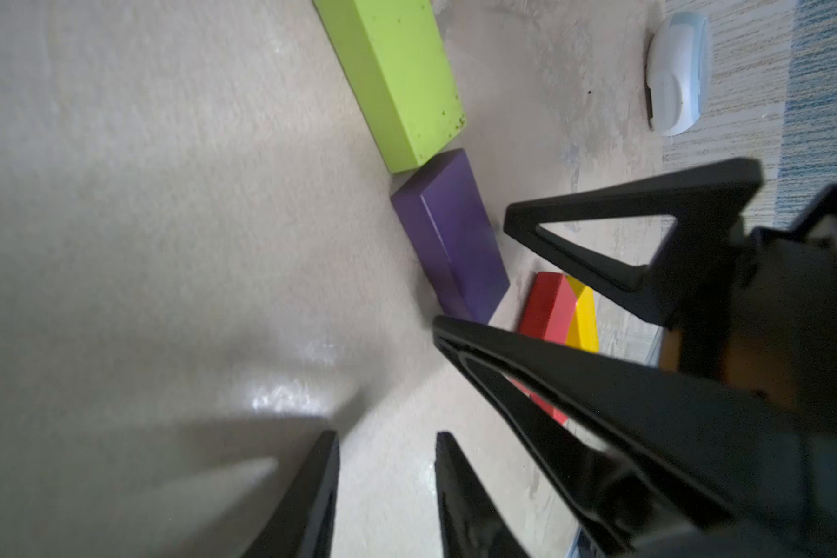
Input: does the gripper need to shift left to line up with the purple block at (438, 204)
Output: no
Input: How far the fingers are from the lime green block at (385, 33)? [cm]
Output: 11.0 cm from the fingertips.
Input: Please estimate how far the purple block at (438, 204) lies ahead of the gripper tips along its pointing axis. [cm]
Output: The purple block at (438, 204) is 3.9 cm ahead.
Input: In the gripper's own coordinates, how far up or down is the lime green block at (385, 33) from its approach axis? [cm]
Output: Move 10.3 cm up.
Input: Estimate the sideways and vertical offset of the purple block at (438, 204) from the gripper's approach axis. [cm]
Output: Shift 1.5 cm right and 6.0 cm up.
